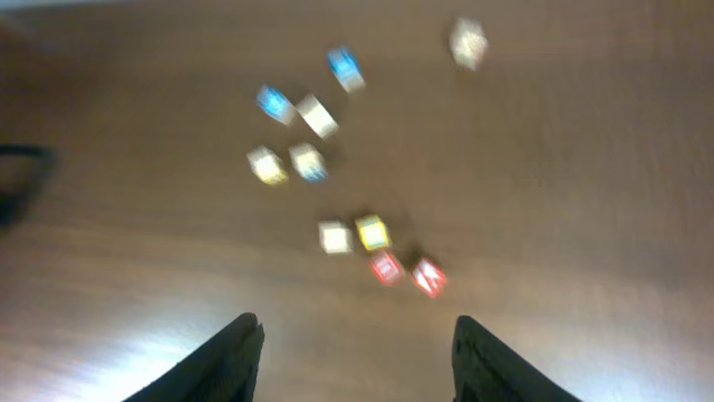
left/right shift for the red-edged cube at (430, 278): Right by 9.1 cm.
